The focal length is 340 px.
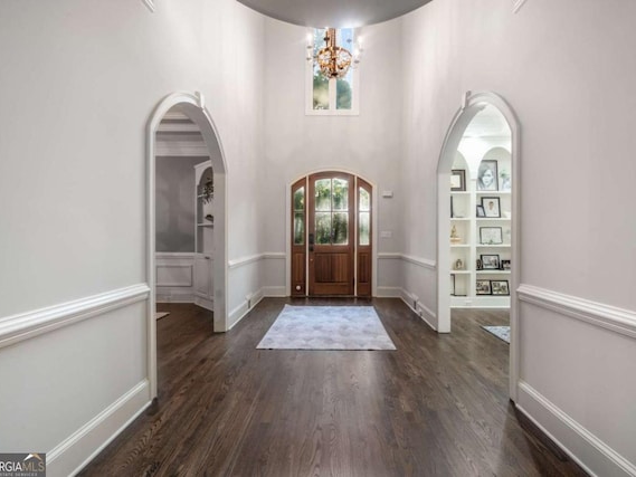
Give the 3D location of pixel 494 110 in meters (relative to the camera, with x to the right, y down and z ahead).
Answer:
(2.18, -1.58, 4.05)

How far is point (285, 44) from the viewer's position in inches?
253

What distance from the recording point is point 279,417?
2235mm

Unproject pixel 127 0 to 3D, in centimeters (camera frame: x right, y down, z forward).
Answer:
(-121, -153, 221)

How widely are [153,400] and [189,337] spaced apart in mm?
1530

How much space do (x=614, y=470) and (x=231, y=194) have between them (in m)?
4.20

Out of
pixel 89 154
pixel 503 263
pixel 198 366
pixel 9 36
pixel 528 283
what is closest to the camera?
pixel 9 36

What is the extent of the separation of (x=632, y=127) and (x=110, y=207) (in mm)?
2724

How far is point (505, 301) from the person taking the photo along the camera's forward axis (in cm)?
520

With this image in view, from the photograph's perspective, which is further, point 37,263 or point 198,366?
point 198,366

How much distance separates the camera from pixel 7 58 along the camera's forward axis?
1.41 meters

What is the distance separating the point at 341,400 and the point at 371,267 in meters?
4.09

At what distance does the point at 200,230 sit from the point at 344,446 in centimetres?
473

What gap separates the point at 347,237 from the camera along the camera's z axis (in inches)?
254

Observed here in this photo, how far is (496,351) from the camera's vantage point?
3391 mm

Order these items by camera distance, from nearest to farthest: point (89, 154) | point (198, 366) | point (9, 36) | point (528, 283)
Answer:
point (9, 36), point (89, 154), point (528, 283), point (198, 366)

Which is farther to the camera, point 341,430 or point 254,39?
point 254,39

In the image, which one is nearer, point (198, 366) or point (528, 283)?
point (528, 283)

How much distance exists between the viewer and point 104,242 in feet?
6.61

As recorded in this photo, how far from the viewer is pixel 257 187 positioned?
6107mm

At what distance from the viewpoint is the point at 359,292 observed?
641cm

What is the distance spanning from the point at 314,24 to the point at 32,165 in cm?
167

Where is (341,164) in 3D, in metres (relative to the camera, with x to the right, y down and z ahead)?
(0.46, -1.41, 6.41)
